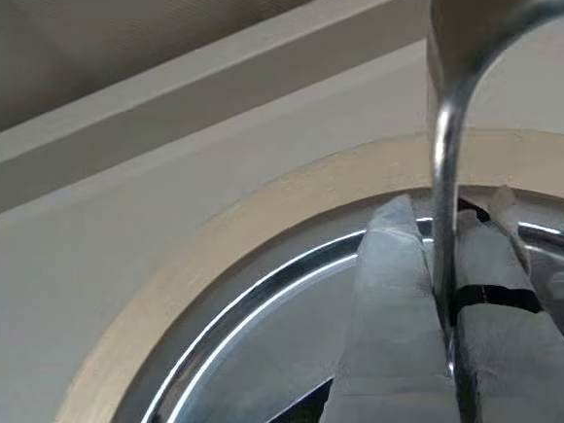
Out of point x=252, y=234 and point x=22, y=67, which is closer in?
Point x=252, y=234.

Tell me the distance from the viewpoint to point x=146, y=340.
228 millimeters.

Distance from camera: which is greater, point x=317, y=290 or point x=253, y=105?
Point x=253, y=105.

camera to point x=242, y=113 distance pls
269 millimeters.

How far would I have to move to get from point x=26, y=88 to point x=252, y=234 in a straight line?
123 millimeters.

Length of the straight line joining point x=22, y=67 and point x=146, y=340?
127 millimeters.

